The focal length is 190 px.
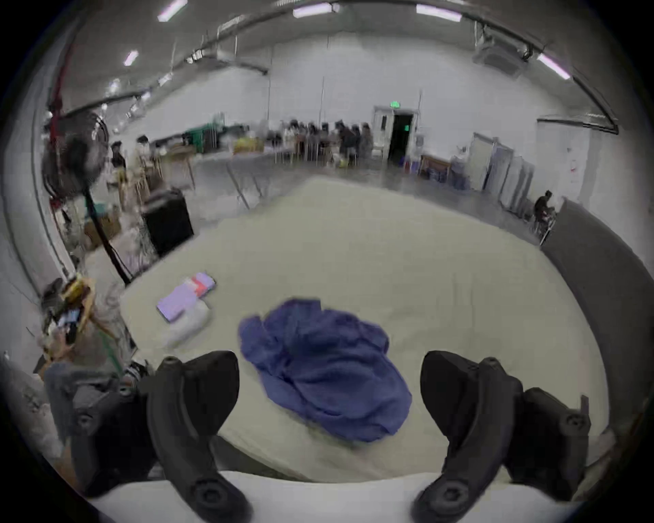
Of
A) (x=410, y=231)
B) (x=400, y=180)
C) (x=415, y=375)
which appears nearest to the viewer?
(x=415, y=375)

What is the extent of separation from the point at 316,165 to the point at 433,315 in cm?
430.1

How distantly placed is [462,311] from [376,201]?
72.5 centimetres

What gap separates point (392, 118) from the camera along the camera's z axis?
508.3 centimetres

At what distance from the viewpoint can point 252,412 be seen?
224 mm

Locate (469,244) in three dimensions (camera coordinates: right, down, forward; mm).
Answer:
(650, -80, 735)

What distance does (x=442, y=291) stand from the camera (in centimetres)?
47.4

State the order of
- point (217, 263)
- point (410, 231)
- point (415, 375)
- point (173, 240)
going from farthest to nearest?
point (173, 240), point (410, 231), point (217, 263), point (415, 375)

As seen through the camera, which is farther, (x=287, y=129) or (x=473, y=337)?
(x=287, y=129)

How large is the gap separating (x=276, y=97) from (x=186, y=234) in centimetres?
788.7

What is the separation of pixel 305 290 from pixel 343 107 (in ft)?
24.388

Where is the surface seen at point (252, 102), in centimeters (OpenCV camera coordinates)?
(-327.8, -698.2, 616.1)

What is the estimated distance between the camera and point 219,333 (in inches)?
12.72

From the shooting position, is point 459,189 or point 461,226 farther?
point 459,189

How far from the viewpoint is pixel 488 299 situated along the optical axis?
464mm

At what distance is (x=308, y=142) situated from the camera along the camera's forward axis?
4696 millimetres

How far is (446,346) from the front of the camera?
338mm

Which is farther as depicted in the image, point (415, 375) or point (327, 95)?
point (327, 95)

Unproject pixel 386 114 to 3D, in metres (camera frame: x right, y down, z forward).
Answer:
(1.975, -4.936, 5.075)

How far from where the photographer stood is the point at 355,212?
815mm

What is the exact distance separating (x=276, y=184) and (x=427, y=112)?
5.759 meters

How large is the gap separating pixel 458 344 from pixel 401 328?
0.477ft

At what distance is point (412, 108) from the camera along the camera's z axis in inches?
180.58
